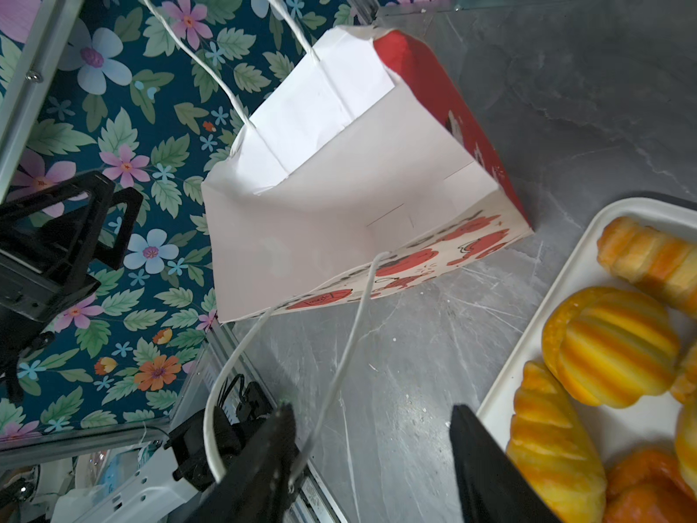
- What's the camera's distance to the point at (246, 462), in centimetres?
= 7.2
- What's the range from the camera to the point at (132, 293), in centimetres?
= 61.3
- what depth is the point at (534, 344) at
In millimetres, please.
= 304
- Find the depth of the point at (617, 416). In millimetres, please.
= 253
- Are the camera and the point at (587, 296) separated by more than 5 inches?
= Yes.
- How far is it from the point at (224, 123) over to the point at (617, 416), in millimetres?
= 701
